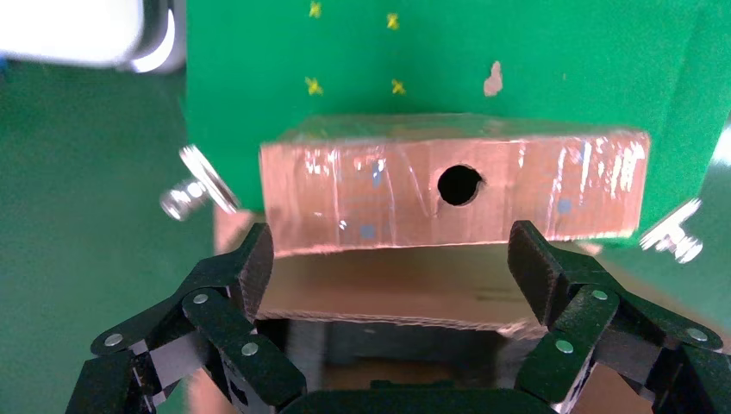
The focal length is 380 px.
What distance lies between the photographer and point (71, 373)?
1.644 ft

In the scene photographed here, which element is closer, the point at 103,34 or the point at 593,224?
the point at 593,224

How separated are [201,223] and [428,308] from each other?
0.976ft

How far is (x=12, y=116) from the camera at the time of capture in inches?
15.89

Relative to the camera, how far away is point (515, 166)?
17.5 cm

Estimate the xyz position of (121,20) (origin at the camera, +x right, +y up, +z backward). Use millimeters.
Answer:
(-248, 192, -375)

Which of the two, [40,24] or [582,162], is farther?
[40,24]

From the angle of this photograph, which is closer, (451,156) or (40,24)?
(451,156)

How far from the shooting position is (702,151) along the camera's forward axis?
1.334ft

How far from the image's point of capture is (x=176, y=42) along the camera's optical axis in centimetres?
38.1

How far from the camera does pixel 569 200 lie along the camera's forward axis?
0.18m

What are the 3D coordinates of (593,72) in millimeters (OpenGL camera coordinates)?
(233, 143, -385)

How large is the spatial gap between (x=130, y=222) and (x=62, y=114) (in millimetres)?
134

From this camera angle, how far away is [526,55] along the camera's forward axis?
380mm

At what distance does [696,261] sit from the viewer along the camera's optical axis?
1.459 feet

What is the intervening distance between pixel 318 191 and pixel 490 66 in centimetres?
29.4

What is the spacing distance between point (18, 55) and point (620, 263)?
27.63 inches
